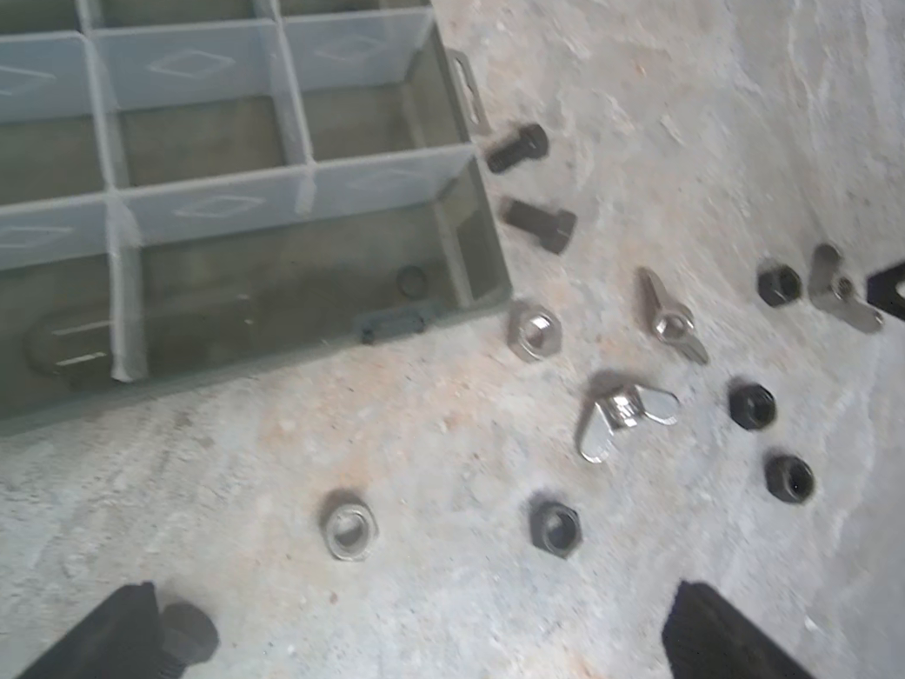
Input: Viewing this photo on a small screen that starts at the top and scrolls down, which of the black hex nut seen at (555, 522) or the silver nut seen at (538, 334) comes into view last?
Output: the black hex nut
Input: Suppose a check flags an error unless the black bolt seen at (526, 145) sits left of the gripper from the camera's view. Would the check pass?
Output: no
